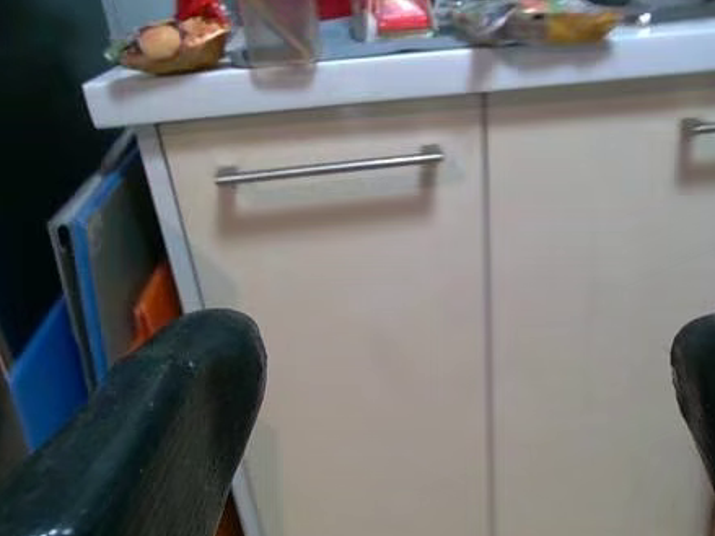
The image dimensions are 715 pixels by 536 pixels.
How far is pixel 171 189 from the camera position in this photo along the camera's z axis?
1.886ft

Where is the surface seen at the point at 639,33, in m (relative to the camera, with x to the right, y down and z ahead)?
(0.240, -0.200, 0.545)

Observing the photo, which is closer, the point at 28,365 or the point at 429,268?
the point at 28,365

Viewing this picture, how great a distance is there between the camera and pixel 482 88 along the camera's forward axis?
1.795 feet

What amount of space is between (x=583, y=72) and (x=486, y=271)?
20.5 cm

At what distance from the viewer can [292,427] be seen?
28.22 inches

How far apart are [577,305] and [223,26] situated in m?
0.426

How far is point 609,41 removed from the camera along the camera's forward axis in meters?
0.537

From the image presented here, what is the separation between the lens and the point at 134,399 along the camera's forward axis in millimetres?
73

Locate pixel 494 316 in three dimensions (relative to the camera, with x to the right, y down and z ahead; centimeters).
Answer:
(14.1, 5.0, 67.1)

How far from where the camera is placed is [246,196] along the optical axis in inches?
23.14

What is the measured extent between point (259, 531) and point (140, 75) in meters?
0.530

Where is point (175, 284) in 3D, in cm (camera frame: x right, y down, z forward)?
(-17.2, 1.6, 65.3)

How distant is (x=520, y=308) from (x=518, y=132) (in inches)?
7.32

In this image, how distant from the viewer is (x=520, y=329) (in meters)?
0.681

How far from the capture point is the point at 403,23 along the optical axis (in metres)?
0.576

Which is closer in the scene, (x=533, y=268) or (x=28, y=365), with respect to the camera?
(x=28, y=365)

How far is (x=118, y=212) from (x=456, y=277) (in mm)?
311

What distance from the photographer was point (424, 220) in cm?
61.5

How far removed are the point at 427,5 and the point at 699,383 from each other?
1.811 feet
